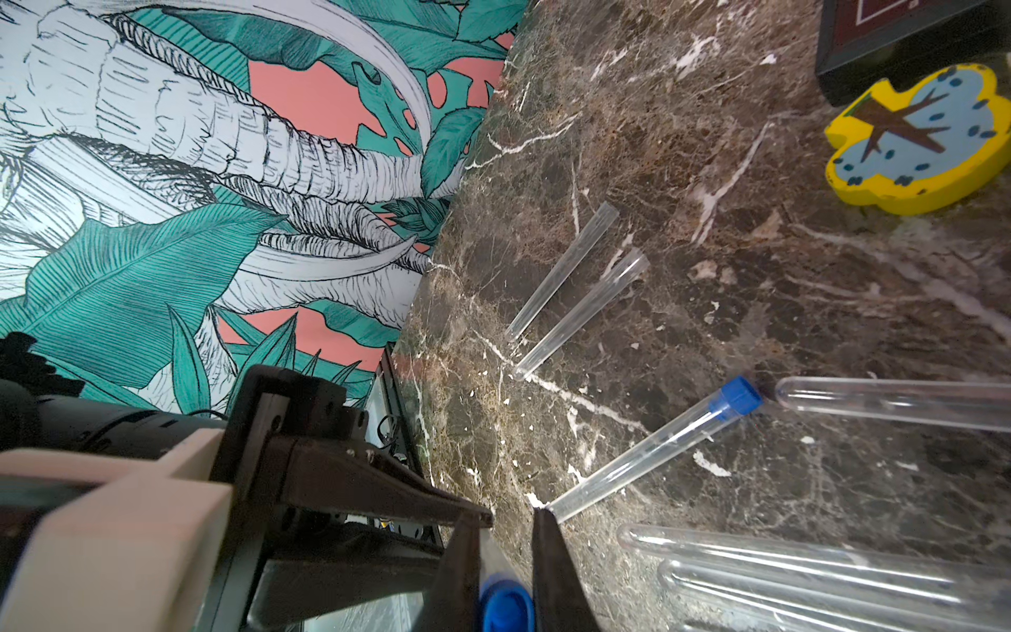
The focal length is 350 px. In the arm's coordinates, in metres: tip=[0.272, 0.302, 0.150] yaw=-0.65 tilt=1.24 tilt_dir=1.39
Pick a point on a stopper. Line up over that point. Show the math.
Stopper: pixel (506, 607)
Where the gripper would land: (503, 527)
Error right in the image ≈ 0.006 m
Error up in the image ≈ -0.015 m
Image right, in the arm's axes = (cos(yaw), sin(yaw)) = (cos(-0.65), sin(-0.65)) = (0.796, -0.605)
Image up, in the arm's axes = (-sin(yaw), cos(yaw)) = (0.605, 0.796)
Move = error right × image right + error up × image up = 0.006 × (0.796, -0.605) + (-0.015) × (0.605, 0.796) = (-0.004, -0.016) m
Target = tip + move = (0.272, 0.302) + (-0.004, -0.016) = (0.268, 0.286) m
Length of the move = √((-0.004)² + (-0.016)²) = 0.016 m
Lined up already (within 0.02 m)? 0.016 < 0.02, so yes
